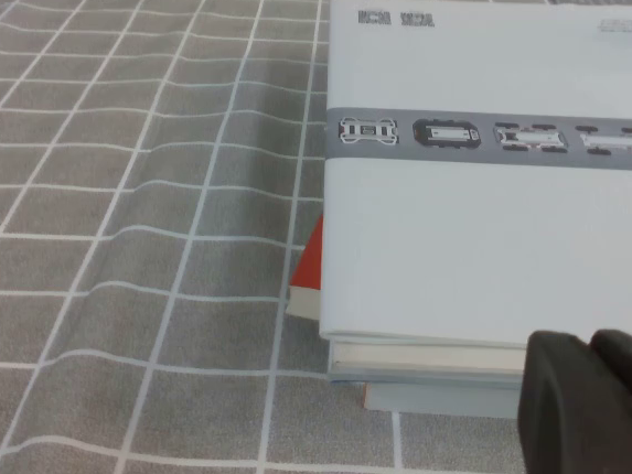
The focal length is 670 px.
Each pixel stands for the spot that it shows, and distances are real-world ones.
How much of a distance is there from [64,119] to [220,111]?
0.318 feet

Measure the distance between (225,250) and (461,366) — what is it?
0.147 meters

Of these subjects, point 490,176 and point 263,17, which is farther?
point 263,17

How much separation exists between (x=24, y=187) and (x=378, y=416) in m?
0.236

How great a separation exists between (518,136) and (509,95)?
39 mm

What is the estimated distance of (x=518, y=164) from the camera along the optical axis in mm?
288

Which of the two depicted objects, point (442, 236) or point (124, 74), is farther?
point (124, 74)

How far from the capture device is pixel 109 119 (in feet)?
1.398

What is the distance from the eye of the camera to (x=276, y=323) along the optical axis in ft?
0.951

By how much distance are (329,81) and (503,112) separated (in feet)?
0.291

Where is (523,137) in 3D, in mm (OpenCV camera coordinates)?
(95, -46, 306)

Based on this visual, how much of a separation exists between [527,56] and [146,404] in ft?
0.884

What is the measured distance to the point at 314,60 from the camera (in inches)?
19.40

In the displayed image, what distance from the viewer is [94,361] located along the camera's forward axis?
0.895 ft

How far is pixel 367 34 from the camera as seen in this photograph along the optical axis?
38.8 cm

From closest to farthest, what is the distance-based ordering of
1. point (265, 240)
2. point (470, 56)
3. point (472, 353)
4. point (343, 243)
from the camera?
1. point (472, 353)
2. point (343, 243)
3. point (265, 240)
4. point (470, 56)

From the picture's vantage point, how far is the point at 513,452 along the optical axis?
0.800 ft

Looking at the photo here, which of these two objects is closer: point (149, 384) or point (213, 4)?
point (149, 384)

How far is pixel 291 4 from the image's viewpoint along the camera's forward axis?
1.883 feet

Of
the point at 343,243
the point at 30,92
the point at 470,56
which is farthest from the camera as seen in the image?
the point at 30,92

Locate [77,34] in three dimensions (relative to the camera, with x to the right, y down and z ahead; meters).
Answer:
(-0.185, -0.157, 0.526)

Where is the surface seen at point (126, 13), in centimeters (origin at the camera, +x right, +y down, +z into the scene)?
(-15.6, -18.4, 55.7)

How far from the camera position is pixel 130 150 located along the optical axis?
399mm
